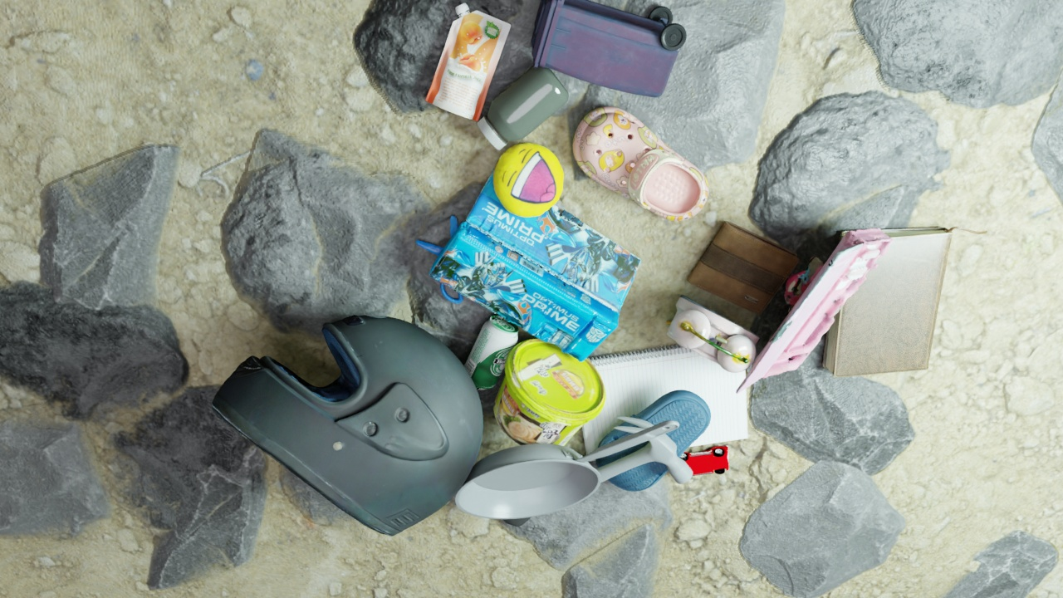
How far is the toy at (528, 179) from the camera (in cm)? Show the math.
Edges: (527, 142), (527, 217)
True span ≈ 9.5 cm
Span in the image = 217 − 142 = 75 px
Focal length ≈ 760 px
Distance from the camera = focal length × true span / span in the image = 760 × 9.5 / 75 = 96.3 cm
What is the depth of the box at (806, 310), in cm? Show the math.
Edges: (862, 229), (743, 390)
True span ≈ 25.7 cm
Span in the image = √((862 − 743)² + (390 − 229)²) = 200 px
Distance from the camera = focal length × true span / span in the image = 760 × 25.7 / 200 = 97.7 cm
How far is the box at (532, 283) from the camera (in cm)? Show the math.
Edges: (416, 240), (614, 330)
True span ≈ 28.3 cm
Span in the image = √((614 − 416)² + (330 − 240)²) = 217 px
Distance from the camera = focal length × true span / span in the image = 760 × 28.3 / 217 = 99.1 cm
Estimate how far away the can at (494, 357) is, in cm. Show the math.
Edges: (508, 322), (476, 388)
True span ≈ 10.2 cm
Span in the image = √((508 − 476)² + (388 − 322)²) = 73 px
Distance from the camera = focal length × true span / span in the image = 760 × 10.2 / 73 = 106.2 cm
